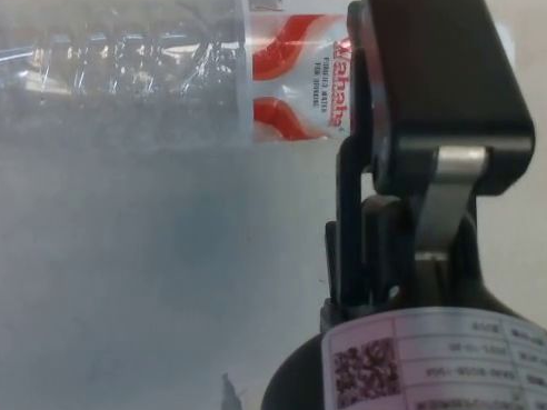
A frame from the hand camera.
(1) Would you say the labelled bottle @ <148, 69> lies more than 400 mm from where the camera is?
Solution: Nope
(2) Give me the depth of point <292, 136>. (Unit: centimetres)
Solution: It's roughly 28.9 cm from the lens.
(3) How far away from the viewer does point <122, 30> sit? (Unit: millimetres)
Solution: About 265 mm.
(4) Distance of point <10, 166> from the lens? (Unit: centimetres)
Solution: Its depth is about 35.0 cm.
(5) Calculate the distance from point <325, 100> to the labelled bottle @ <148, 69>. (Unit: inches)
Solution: Just about 2.8 in.
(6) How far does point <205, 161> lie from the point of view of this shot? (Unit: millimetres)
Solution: Looks like 361 mm.
